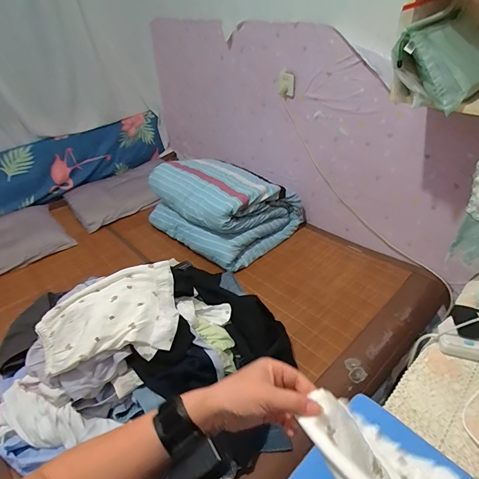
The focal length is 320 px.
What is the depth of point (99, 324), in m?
0.868
